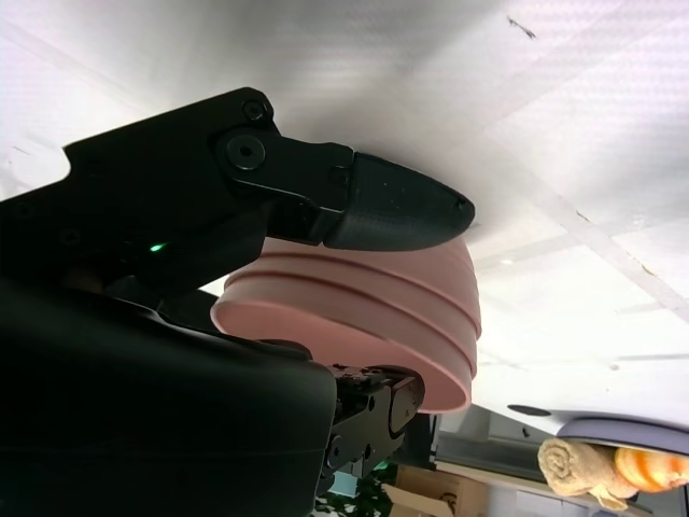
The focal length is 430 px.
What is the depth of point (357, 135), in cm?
19.1
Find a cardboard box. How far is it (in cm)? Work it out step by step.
Position in the image: (424, 492)
Edges: (385, 491), (487, 491)
Size in the image = 487 - 385 = 102 px
Real size ≈ 46.2 cm
Distance = focal length · real size / size in the image = 430 · 46.2 / 102 = 194.8 cm
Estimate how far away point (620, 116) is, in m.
0.149
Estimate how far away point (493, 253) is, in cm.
25.3
